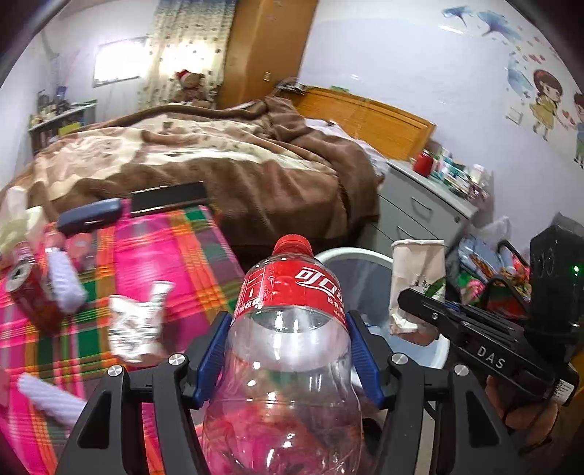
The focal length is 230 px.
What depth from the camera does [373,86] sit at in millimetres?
1111

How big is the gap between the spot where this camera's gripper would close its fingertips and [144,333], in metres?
0.131

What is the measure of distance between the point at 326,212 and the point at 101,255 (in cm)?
69.0

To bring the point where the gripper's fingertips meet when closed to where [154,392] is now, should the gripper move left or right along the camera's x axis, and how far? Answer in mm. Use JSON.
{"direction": "left", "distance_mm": 44}

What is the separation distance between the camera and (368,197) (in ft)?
2.714

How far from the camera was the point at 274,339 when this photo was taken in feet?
0.263

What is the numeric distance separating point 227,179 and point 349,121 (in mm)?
1090

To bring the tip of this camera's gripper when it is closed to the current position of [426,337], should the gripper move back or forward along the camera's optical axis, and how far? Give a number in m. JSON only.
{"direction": "forward", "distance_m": 0.022}

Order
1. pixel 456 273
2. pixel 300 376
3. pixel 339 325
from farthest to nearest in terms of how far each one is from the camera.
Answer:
pixel 456 273, pixel 339 325, pixel 300 376

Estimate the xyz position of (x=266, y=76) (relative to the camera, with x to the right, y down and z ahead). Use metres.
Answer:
(-0.202, -1.585, 1.506)

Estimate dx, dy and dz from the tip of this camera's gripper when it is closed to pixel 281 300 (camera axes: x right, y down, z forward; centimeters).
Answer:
(-0.3, -1.7, -3.9)

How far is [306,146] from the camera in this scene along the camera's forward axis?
894 mm

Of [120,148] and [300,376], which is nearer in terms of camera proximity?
[300,376]

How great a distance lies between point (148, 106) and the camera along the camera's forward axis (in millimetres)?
1616

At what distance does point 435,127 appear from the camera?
2.774 feet

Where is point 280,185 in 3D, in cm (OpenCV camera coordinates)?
(-2.7, -22.2, 68.4)

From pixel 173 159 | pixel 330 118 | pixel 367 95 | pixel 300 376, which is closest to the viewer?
pixel 300 376

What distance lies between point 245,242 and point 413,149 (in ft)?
3.276

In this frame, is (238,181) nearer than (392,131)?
Yes

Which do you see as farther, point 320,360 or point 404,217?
point 404,217

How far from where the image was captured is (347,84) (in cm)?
126.0

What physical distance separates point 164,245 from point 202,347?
0.835ft

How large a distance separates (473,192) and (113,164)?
1345 millimetres

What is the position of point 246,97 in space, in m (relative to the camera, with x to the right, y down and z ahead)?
(-0.372, -1.377, 1.561)

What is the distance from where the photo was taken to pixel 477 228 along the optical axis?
2.281 feet

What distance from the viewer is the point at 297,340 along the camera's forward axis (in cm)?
8.0

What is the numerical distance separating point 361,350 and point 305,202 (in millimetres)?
671
